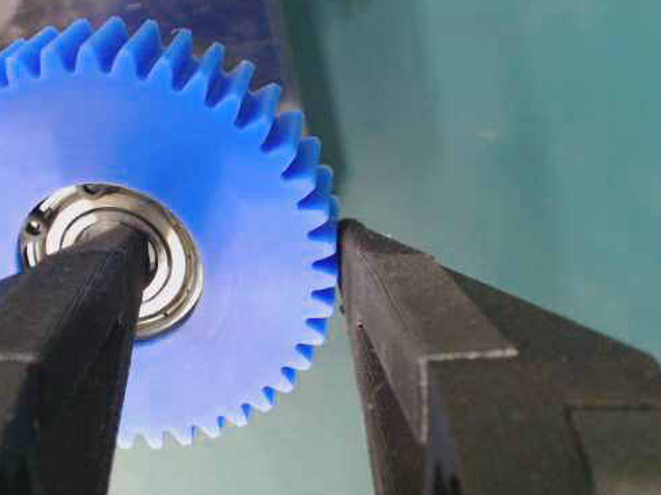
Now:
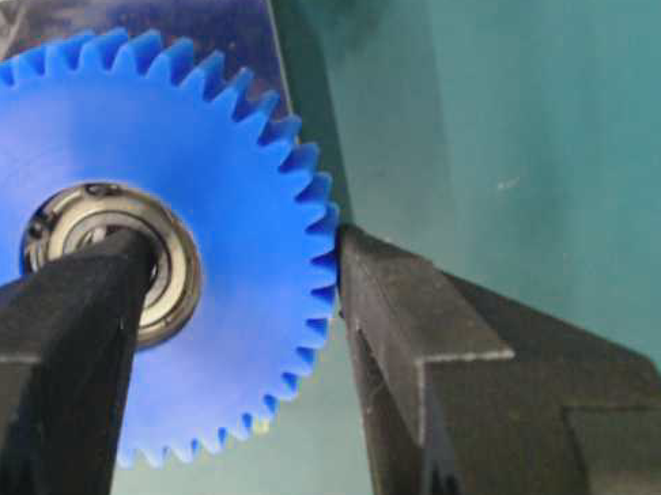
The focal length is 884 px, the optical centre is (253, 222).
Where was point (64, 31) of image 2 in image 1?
out of view
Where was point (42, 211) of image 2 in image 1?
moved
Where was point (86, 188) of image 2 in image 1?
moved
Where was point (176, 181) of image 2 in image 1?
moved
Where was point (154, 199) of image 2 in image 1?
moved
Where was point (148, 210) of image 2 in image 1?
moved
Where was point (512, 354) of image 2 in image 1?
on the gripper
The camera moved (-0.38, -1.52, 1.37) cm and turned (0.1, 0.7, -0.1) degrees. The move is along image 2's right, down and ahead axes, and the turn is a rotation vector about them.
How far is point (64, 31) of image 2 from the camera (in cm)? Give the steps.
Match in image 1: out of view, so can't triangulate
Depth ~ 21.5 cm
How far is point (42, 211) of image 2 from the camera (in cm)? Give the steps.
Match in image 1: it moved, so can't triangulate
Depth ~ 16.0 cm
